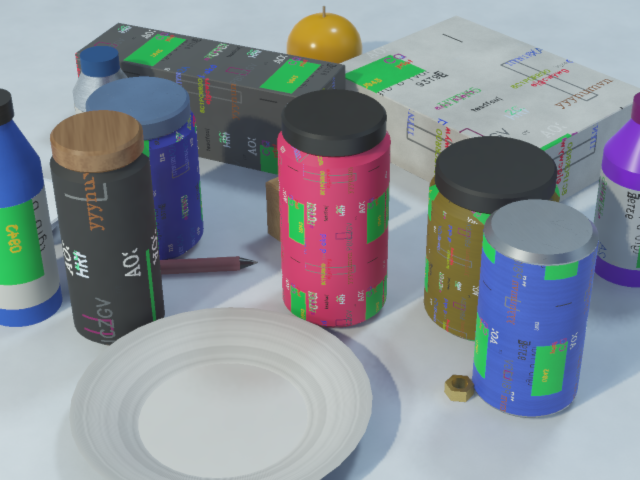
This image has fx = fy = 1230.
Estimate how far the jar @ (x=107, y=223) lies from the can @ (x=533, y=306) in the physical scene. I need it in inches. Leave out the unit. 10.4
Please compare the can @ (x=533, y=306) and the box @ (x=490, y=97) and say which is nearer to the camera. can
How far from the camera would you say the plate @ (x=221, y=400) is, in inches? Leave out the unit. 30.1
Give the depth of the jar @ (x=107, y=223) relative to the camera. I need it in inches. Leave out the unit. 29.7
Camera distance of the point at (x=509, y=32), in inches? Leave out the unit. 48.2
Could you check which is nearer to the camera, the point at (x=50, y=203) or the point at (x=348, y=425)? point at (x=348, y=425)
